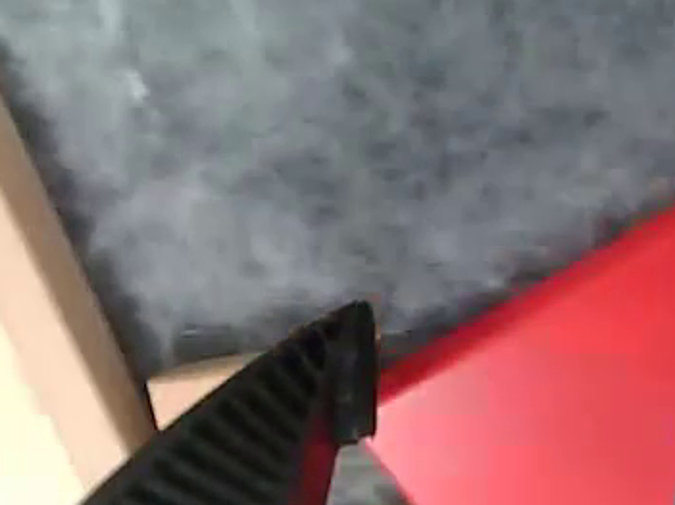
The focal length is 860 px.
Tell me the distance from the camera to the red triangle at (581, 411).
A. 12.4 cm B. 8.4 cm C. 27.0 cm D. 18.2 cm
A. 12.4 cm
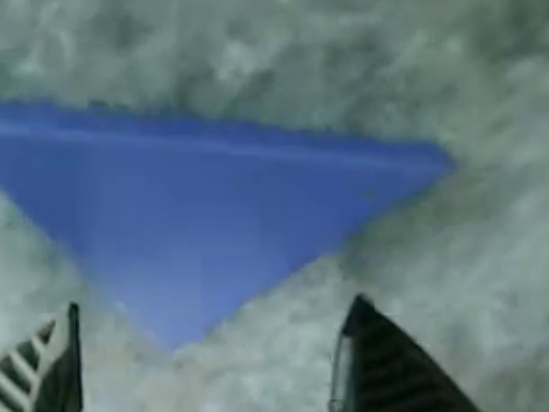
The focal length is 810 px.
Tell me the distance from the camera to the dark blue triangle at (182, 209).
A. 6.9 cm B. 11.5 cm
B. 11.5 cm
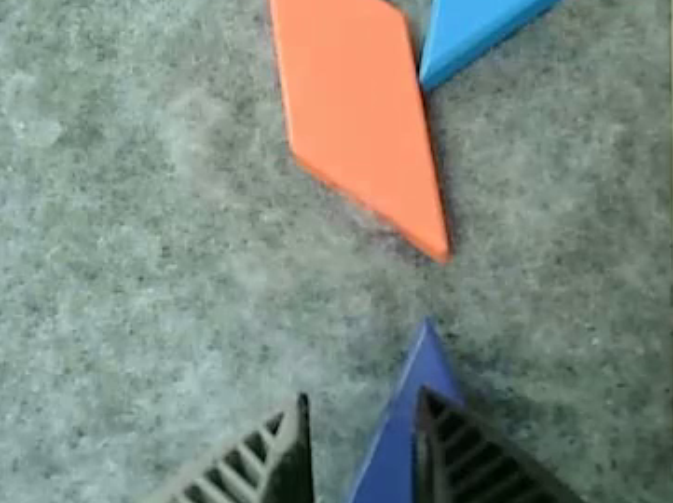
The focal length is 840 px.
Tell me the distance from the camera to the spot at (17, 163).
A. 9.8 cm B. 17.6 cm C. 31.4 cm D. 5.5 cm
B. 17.6 cm
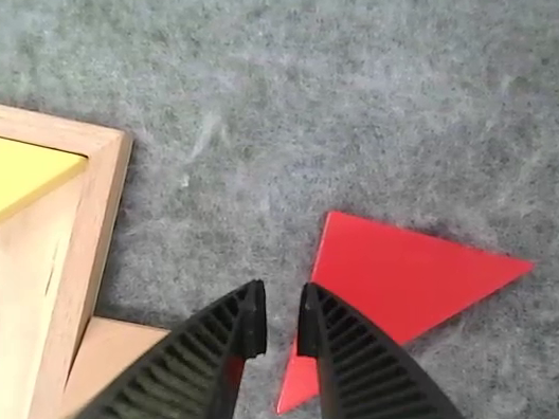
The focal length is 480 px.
Tell me the distance from the camera to the tan triangle at (111, 358).
A. 26.3 cm B. 15.5 cm
B. 15.5 cm
